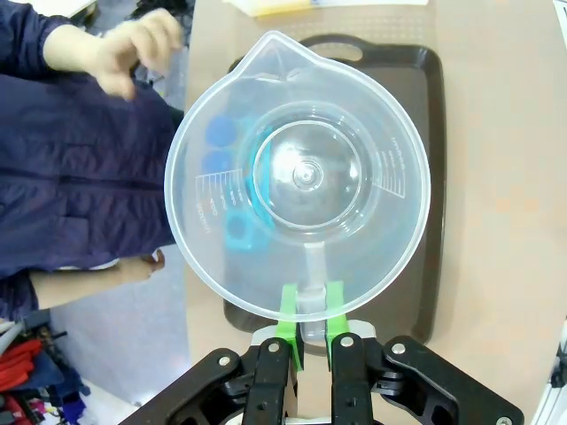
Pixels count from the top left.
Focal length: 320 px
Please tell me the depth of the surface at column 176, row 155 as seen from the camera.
About 106 millimetres.
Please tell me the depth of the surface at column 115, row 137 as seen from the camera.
About 441 millimetres.
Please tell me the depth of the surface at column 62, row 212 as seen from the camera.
About 381 millimetres.
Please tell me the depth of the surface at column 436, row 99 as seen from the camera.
About 350 millimetres.
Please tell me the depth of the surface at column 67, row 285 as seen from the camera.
About 494 millimetres.
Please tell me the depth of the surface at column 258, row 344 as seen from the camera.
About 111 millimetres.
